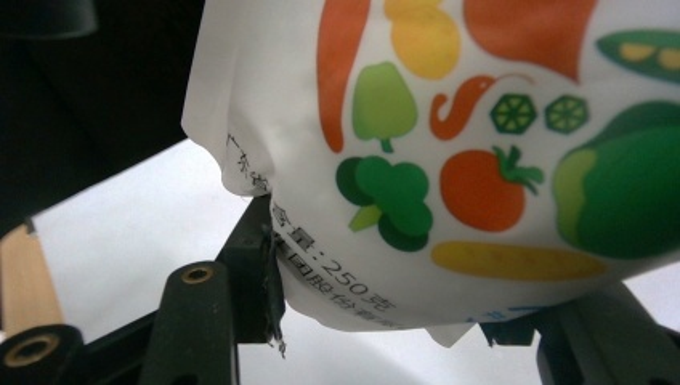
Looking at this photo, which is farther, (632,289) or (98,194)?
(98,194)

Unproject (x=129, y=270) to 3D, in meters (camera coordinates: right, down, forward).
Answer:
(-0.147, 0.055, 0.242)

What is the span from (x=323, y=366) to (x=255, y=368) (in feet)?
0.108

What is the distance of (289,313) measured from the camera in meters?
0.185

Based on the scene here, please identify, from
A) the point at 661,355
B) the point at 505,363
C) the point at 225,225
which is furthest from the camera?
the point at 225,225

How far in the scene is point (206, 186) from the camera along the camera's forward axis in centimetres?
31.1

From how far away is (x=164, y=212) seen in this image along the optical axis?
291 mm

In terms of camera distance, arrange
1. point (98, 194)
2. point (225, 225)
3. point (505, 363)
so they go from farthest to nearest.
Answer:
point (98, 194) → point (225, 225) → point (505, 363)

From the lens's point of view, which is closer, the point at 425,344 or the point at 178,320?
the point at 178,320

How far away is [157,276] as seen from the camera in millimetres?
230

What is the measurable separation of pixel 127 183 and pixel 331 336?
28.4 cm

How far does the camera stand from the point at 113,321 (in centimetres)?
20.7

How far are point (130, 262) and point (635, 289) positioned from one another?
0.298 meters

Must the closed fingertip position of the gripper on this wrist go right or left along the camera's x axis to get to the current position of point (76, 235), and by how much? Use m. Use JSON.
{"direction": "left", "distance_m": 0.231}

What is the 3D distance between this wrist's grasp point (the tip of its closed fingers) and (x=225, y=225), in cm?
17.5

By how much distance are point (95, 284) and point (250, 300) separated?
0.224m

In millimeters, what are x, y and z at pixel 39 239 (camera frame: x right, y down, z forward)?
(-259, 41, 298)

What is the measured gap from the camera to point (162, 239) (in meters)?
0.261

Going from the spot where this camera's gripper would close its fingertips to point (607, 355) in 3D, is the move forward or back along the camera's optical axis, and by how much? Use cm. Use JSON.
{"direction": "back", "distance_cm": 6.3}

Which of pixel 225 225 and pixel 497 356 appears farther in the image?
pixel 225 225

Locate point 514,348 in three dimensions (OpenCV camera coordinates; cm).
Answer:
(7.3, 6.6, 14.6)

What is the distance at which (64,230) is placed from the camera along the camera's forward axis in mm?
302

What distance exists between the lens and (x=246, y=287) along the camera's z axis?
0.074 metres

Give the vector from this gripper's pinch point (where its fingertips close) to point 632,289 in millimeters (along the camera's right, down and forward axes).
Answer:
(122, 37, 42)

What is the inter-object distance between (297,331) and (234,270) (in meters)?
0.115

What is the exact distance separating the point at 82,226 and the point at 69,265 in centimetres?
5.1

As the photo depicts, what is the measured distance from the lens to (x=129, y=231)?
11.01 inches
